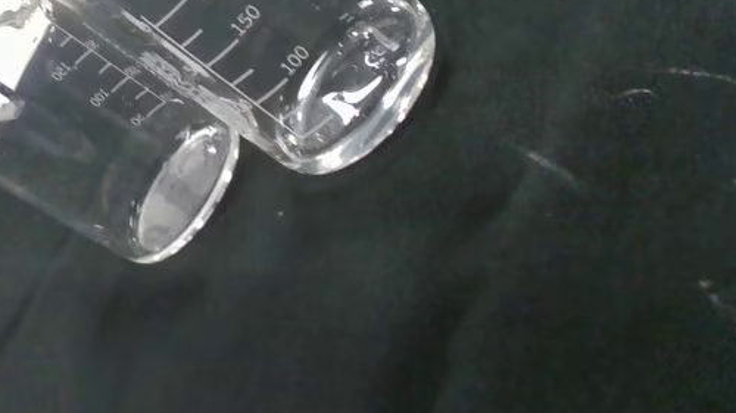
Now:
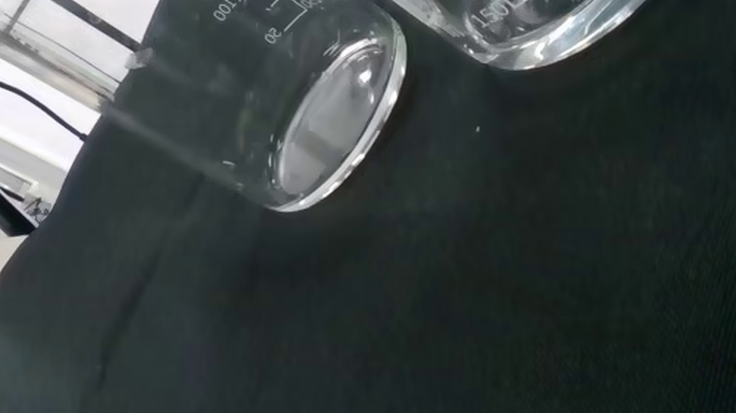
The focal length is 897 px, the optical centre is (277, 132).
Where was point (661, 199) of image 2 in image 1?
[379, 275]
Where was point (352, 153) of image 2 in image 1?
[195, 220]
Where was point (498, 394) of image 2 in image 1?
[276, 402]
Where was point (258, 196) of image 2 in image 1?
[120, 249]
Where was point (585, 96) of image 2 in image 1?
[346, 198]
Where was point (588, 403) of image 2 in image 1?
[326, 406]
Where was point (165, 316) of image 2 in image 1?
[40, 344]
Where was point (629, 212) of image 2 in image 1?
[361, 283]
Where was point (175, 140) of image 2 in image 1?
[56, 205]
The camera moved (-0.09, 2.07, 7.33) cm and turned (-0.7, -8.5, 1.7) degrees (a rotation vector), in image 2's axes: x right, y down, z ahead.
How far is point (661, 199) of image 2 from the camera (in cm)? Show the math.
In image 1: (379, 275)
Lens distortion: small
Corrected for the turn = (379, 275) rotated by (0.7, 8.5, -1.7) degrees = (521, 263)
Disparity in x = 521 - 661 = -140 px
Pixels from centre = 521 - 277 = 244 px
Depth = (focal length · move right - pixels from centre · move ahead) / disparity = (897 · (-0.09) - 244 · 7.33) / (-140) = (-80.73 - 1788.52) / (-140) = -1869.25 / (-140) = 13.4 cm
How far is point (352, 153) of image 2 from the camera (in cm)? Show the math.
In image 1: (195, 220)
Lens distortion: small
Corrected for the turn = (195, 220) rotated by (0.7, 8.5, -1.7) degrees = (331, 209)
Disparity in y = 209 - 153 = 56 px
Pixels from centre = 209 - 132 = 77 px
Depth = (focal length · move down - pixels from centre · move ahead) / disparity = (897 · 2.07 - 77 · 7.33) / 56 = (1856.79 - 564.41) / 56 = 1292.38 / 56 = 23.1 cm
